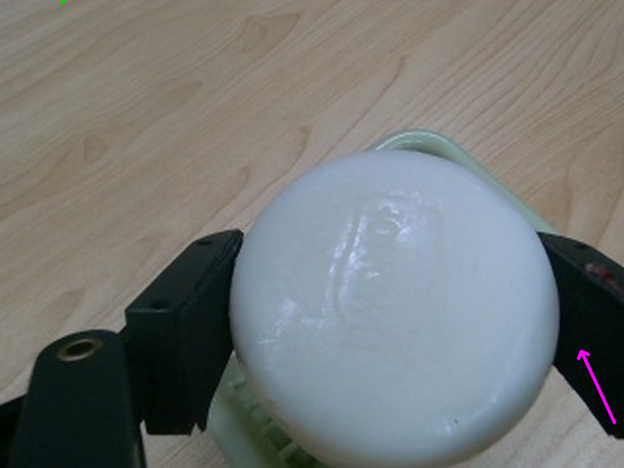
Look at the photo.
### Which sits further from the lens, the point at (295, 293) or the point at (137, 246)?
The point at (137, 246), I'd say.

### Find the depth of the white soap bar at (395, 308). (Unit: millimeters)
Close to 72mm.

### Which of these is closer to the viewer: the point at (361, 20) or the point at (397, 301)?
The nearer one is the point at (397, 301).

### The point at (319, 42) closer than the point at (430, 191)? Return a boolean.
false

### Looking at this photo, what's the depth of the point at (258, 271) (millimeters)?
I'd say 79mm.

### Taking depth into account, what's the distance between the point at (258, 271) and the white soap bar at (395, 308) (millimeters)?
26mm

